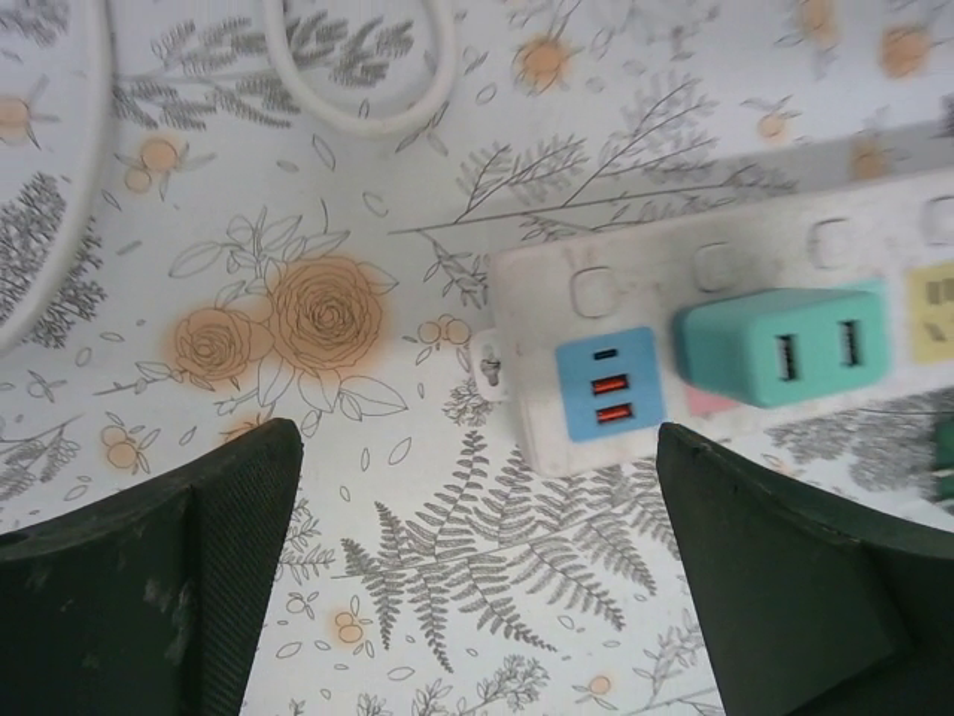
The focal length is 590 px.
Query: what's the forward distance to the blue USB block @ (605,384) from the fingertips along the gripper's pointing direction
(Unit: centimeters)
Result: 3.9
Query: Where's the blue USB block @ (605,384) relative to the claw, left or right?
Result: right
